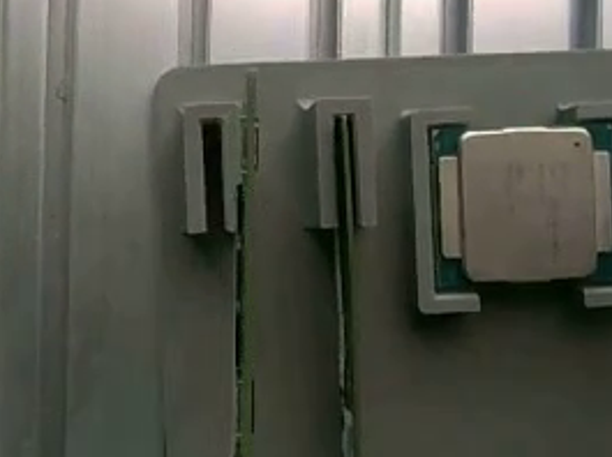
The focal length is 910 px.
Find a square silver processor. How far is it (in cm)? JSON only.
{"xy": [530, 222], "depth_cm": 25.6}
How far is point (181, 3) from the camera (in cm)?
27.9
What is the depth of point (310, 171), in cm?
27.0
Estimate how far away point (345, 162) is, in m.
0.24
